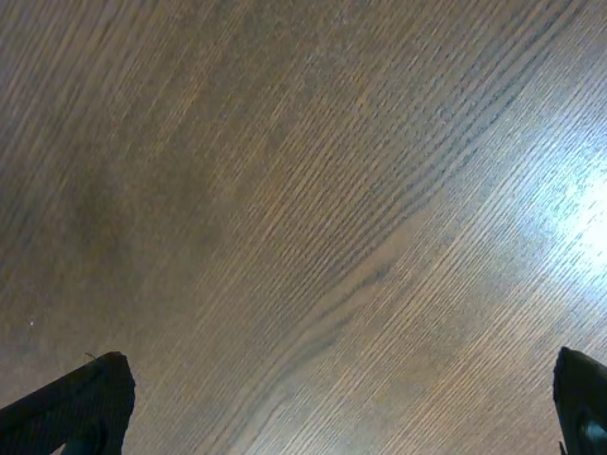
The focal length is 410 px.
Judge whether pixel <497, 183> lies more than 100 mm away from the camera.
Options: Yes | No
Yes
What distance is there between pixel <497, 183> and pixel <320, 341>?
Options: 246 mm | 131 mm
131 mm
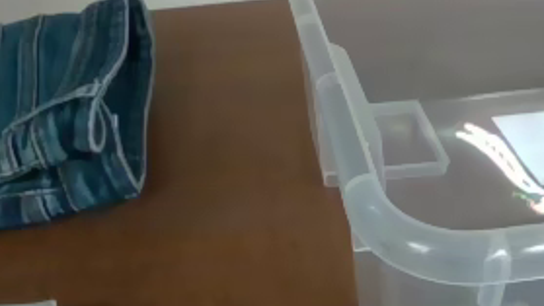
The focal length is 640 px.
Judge whether pixel <357, 4> lies more than 700 mm away from the camera.
Options: No | Yes
No
What distance is there between pixel <131, 174> and pixel <459, 2>?
Options: 230 mm | 116 mm
230 mm
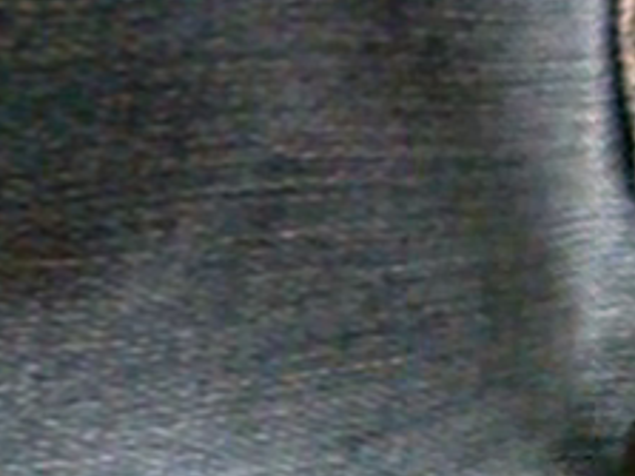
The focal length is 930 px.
Judge whether pixel <437, 55> lies more than 180 mm away from the camera.
Options: No | Yes
No
What distance is there between pixel <212, 195> and pixel <72, 352>?
Options: 30 mm | 17 mm | 53 mm
17 mm
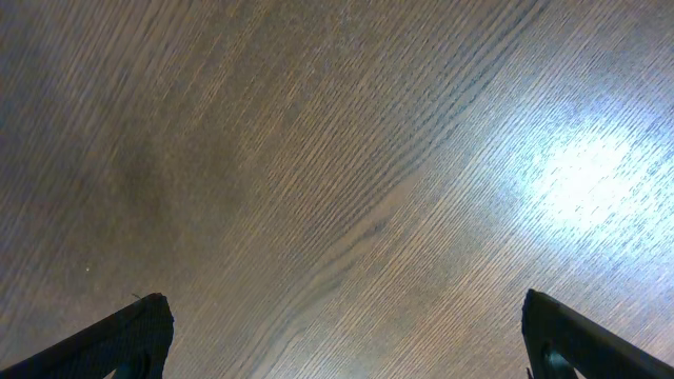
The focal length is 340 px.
Judge whether pixel <623, 181> lies more than 310 mm away from the camera.
Options: Yes | No
No
What distance is there between pixel <623, 181> and pixel <483, 85>?
Options: 65 mm | 115 mm
115 mm
